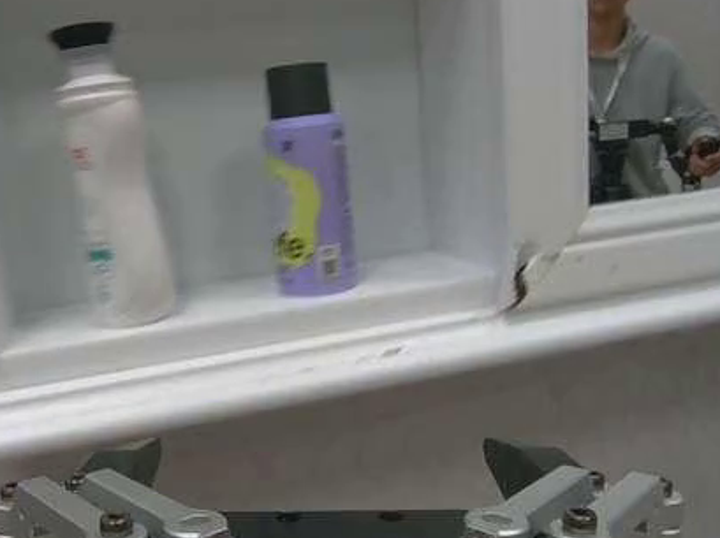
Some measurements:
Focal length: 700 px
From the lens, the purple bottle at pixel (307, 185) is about 38.3 cm away.
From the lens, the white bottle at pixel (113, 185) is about 34.8 cm away.
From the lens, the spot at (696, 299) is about 44.6 cm away.
